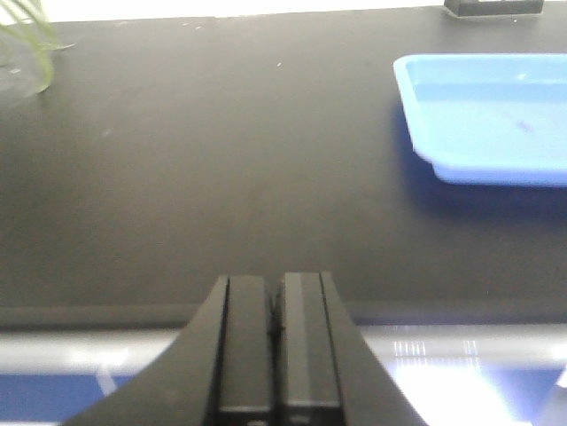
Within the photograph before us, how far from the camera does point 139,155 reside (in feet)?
1.435

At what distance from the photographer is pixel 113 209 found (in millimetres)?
369

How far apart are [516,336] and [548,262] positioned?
2.66 inches

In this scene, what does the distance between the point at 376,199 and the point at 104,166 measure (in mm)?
256

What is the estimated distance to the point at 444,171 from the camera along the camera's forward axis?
35.3 centimetres

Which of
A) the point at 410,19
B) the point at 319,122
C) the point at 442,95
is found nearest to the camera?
the point at 319,122

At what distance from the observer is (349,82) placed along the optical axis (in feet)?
1.833

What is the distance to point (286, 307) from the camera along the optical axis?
0.100 metres

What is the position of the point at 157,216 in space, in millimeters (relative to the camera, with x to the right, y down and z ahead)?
(-96, 18, 359)

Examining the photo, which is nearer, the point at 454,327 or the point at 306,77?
the point at 454,327

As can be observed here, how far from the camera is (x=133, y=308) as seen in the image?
0.939ft

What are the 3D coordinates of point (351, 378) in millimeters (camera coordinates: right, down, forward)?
(13, 31, 75)

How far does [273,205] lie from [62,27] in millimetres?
692

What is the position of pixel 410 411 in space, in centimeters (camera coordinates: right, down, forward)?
(2.0, 3.3, 6.7)

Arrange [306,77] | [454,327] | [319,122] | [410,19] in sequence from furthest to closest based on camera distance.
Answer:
1. [410,19]
2. [306,77]
3. [319,122]
4. [454,327]

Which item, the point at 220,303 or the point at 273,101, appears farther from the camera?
the point at 273,101

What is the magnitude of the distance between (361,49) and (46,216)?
1.625 ft

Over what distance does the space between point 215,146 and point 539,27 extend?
0.588 metres

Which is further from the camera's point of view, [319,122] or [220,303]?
[319,122]

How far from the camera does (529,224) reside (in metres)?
0.329

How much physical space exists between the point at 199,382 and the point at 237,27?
30.91 inches

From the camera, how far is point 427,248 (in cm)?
31.4

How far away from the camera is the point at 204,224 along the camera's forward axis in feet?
1.141
